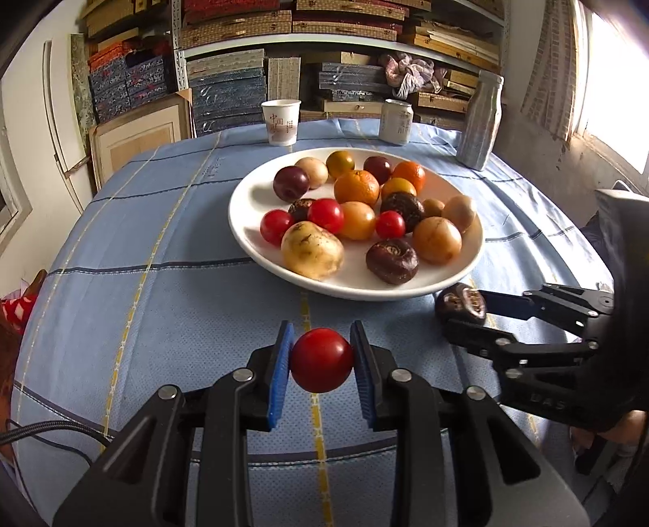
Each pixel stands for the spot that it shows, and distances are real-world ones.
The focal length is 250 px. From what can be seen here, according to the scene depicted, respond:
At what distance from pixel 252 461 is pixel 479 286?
0.234m

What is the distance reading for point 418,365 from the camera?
154mm

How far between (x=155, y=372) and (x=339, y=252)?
0.163m

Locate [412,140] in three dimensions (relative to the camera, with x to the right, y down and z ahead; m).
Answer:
(0.204, -0.283, 0.480)

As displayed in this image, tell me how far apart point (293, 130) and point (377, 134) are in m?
0.192

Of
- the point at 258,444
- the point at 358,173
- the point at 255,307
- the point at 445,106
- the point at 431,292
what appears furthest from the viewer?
the point at 445,106

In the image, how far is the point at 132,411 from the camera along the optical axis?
117 millimetres

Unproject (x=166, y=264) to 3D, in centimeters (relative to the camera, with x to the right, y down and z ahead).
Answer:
(-15.3, -0.3, 21.3)

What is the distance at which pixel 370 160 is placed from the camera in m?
0.285

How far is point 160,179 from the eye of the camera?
344 mm

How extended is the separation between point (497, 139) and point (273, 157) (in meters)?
1.691

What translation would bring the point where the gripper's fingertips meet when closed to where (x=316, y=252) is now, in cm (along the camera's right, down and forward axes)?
(-0.2, -4.4, 3.2)

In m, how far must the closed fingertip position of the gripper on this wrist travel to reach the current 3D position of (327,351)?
0.031

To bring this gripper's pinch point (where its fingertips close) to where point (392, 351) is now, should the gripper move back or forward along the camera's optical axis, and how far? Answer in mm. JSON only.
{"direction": "forward", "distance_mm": 32}

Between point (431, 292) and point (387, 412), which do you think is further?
point (431, 292)

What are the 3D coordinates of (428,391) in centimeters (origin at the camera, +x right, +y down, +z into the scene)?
(3.4, 3.9, 6.7)

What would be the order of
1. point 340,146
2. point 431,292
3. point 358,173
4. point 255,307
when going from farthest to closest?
1. point 340,146
2. point 358,173
3. point 255,307
4. point 431,292

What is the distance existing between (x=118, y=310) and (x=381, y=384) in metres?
0.229

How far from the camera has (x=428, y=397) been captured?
64 millimetres

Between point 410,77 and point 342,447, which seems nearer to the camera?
point 342,447

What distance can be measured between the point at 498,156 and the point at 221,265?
185.7 centimetres

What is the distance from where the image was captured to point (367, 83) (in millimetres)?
1031

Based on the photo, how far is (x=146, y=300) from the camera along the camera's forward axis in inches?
7.21

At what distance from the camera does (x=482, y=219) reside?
28.3 cm

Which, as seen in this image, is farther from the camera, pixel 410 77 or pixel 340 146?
pixel 410 77

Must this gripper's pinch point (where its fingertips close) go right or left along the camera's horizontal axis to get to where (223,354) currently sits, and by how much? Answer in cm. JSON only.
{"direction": "left", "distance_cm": 6.8}

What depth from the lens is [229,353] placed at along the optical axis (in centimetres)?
15.9
